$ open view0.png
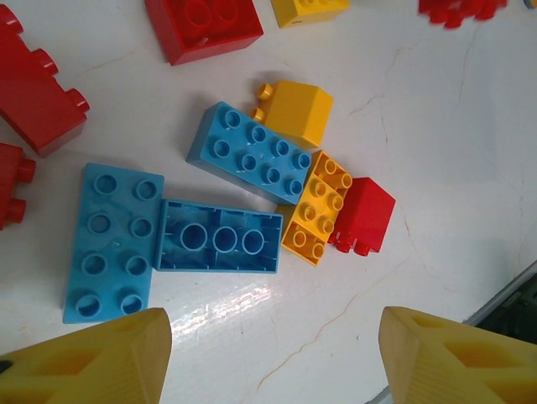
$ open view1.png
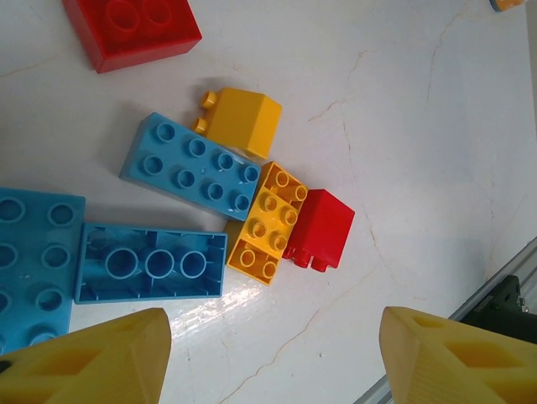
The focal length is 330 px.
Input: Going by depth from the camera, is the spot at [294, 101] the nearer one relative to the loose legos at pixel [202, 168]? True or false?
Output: false
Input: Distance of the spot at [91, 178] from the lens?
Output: approximately 15.0 centimeters
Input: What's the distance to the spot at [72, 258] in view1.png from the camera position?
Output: approximately 12.7 centimeters
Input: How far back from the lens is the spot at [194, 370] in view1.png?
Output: approximately 17.8 centimeters
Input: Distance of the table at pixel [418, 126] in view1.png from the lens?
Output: approximately 31.2 centimeters
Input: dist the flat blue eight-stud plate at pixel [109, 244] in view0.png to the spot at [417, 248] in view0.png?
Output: approximately 24.8 centimeters
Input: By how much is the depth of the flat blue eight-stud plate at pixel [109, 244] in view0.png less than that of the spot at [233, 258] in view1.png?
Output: 4.0 centimeters
